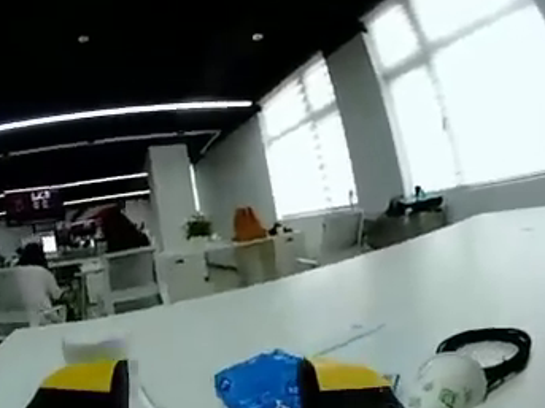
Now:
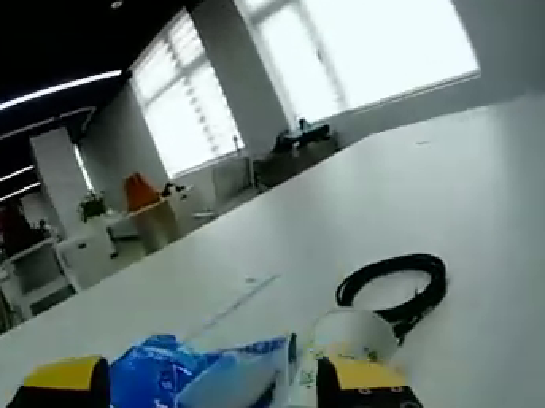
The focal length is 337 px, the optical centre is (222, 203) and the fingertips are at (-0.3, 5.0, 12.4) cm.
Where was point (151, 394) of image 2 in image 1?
[275, 396]
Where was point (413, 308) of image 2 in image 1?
[499, 372]
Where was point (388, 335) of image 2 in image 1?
[478, 389]
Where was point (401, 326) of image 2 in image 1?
[489, 385]
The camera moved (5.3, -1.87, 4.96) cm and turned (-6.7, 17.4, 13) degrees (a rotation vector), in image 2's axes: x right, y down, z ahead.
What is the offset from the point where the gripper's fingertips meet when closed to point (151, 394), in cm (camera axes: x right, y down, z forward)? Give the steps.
Match in image 1: (275, 396)
Lens distortion: too large to triangulate
Depth ≈ 23.1 cm
Right of the camera ≈ -5.6 cm
Down from the camera ≈ 15.1 cm
From the fingertips = (right, down, depth) - fingertips = (-5.6, 15.1, 23.1) - (-0.3, 5.0, 12.4) = (-5.3, 10.1, 10.7) cm
If I closed now, would that point be between the fingertips? no
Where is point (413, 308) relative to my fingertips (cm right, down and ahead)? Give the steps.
Match in image 1: (499, 372)
Lens distortion: too large to triangulate
Depth ≈ 27.9 cm
Right of the camera ≈ 18.7 cm
Down from the camera ≈ 10.3 cm
From the fingertips = (right, down, depth) - fingertips = (18.7, 10.3, 27.9) - (-0.3, 5.0, 12.4) = (19.0, 5.3, 15.5) cm
If I closed now, would that point be between the fingertips? no
